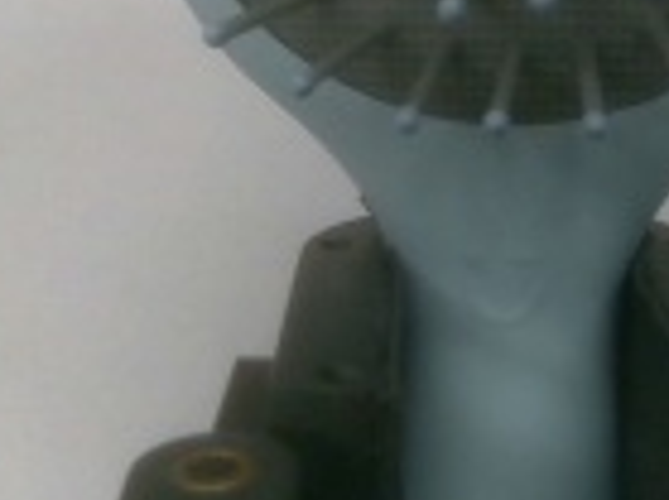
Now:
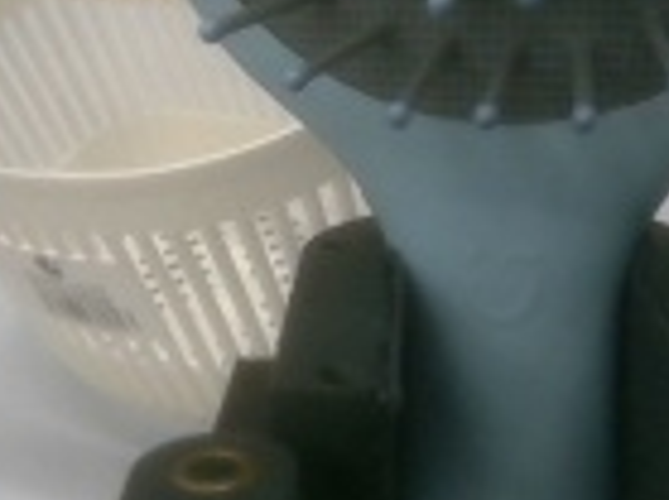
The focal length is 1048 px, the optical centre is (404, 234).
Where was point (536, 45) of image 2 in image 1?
moved
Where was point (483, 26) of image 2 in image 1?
moved
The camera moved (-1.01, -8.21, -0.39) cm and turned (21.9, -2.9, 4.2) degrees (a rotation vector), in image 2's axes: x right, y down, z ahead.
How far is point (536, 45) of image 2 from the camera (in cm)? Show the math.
Same point in image 1: it moved, so can't triangulate
Depth by eye ≈ 8.6 cm
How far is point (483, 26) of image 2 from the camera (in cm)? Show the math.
Same point in image 1: it moved, so can't triangulate
Depth by eye ≈ 8.6 cm
